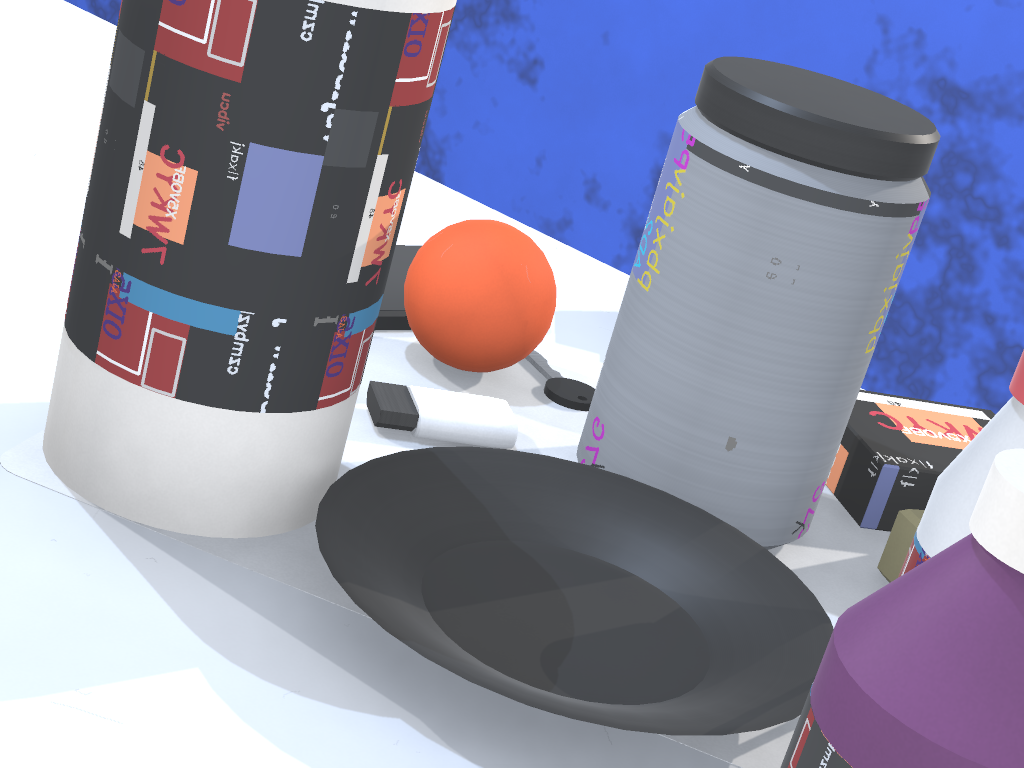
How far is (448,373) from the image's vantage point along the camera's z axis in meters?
0.660

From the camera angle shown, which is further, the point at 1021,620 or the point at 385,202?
the point at 385,202

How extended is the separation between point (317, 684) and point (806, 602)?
15.4 cm

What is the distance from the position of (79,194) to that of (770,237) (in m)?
0.327

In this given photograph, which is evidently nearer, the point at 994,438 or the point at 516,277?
the point at 994,438

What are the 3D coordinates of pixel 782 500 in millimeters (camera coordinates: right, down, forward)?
(87, 37, 572)

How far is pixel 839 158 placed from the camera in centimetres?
52.7

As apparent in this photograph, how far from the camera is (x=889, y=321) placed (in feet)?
3.601

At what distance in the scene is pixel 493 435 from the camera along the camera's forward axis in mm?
602

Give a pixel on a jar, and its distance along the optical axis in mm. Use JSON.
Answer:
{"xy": [760, 292], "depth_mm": 540}

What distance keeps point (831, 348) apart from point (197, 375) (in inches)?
7.77

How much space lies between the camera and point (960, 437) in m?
0.664

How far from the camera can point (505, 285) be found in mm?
634

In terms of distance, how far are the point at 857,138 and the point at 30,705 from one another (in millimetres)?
283

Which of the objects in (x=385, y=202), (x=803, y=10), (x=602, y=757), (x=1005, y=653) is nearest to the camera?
(x=1005, y=653)

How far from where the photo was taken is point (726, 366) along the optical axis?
0.550 meters

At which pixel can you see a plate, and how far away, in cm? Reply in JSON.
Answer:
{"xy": [574, 590], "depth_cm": 52.0}

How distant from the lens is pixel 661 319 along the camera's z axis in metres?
0.559

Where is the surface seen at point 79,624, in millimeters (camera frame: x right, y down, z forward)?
(-108, 60, 445)
